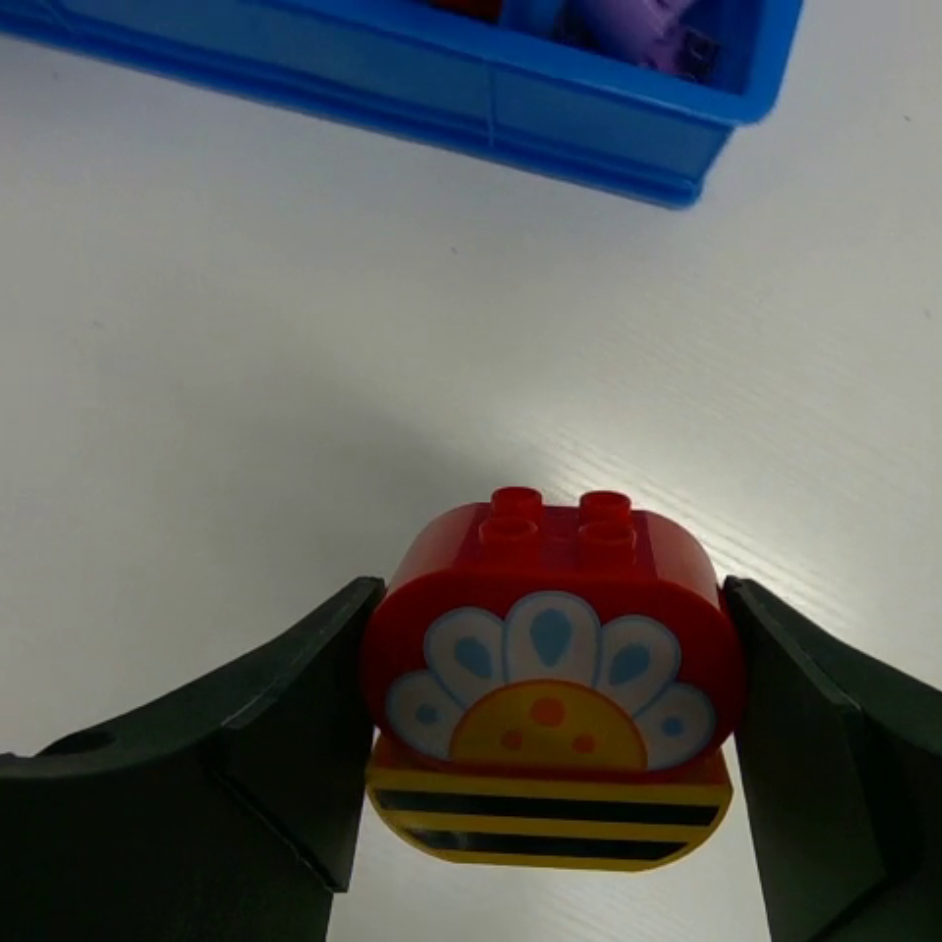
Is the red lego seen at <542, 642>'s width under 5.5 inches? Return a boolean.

true

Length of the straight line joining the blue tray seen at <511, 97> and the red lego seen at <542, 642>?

8.5 inches

